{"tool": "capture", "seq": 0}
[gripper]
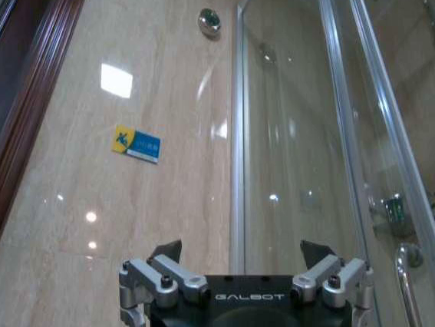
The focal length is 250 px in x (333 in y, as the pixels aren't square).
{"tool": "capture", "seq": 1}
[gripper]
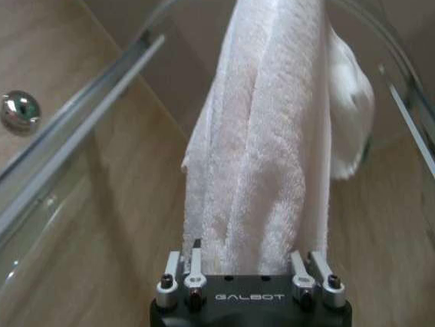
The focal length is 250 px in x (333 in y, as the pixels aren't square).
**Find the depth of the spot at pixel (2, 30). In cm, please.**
79.6

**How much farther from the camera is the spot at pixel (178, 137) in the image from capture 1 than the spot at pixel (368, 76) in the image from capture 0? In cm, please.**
77.3

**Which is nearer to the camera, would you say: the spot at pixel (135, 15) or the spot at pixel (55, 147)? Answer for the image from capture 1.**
spot at pixel (55, 147)

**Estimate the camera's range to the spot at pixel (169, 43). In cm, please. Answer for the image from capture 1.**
104.0

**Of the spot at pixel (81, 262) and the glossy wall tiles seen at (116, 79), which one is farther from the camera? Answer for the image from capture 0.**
glossy wall tiles seen at (116, 79)

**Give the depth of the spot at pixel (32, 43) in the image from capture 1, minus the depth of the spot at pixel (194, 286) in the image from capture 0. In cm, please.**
72.1

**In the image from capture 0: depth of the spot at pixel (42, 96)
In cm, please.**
61.5

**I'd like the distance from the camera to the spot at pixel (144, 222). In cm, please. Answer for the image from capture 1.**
93.3

